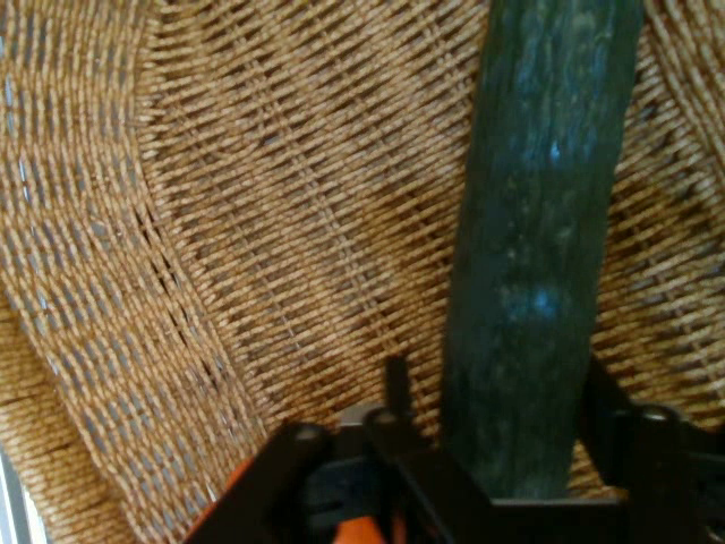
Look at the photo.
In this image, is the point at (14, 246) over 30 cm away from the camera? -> No.
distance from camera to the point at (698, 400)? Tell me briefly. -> 20.8 cm.
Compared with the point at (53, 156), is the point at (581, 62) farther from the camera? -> No.
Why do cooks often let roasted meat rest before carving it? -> Resting helps the meat keep more of its juices when it is cut.
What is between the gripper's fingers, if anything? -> The lower end of a dark green cucumber is between the gripper's fingers.
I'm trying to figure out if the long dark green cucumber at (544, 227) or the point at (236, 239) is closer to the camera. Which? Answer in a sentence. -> The long dark green cucumber at (544, 227) is closest.
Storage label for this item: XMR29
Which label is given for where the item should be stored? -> The storage label given is XMR29.
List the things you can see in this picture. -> cucumber, wicker basket, black and orange gripper
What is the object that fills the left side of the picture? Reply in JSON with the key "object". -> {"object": "wicker basket"}
